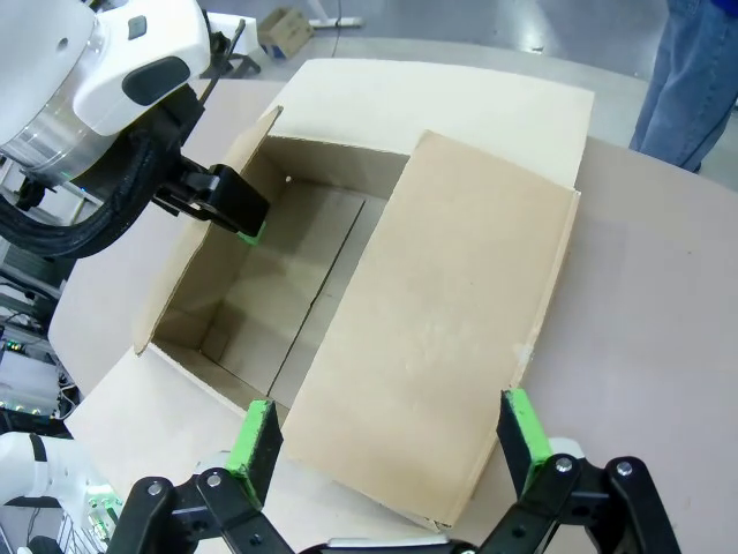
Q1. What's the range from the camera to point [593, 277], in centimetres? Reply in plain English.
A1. Looking through the camera, point [593, 277] is about 32.3 centimetres away.

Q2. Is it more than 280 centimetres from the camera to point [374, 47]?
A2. no

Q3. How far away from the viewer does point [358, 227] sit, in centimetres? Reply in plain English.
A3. The distance from the camera to point [358, 227] is 43.6 centimetres.

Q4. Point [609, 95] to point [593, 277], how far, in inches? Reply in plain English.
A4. In the real scene, point [609, 95] and point [593, 277] are separated by 49.4 inches, point to point.

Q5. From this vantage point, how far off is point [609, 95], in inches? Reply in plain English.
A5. In camera coordinates, point [609, 95] has a depth of 45.8 inches.

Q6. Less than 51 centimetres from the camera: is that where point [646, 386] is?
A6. yes

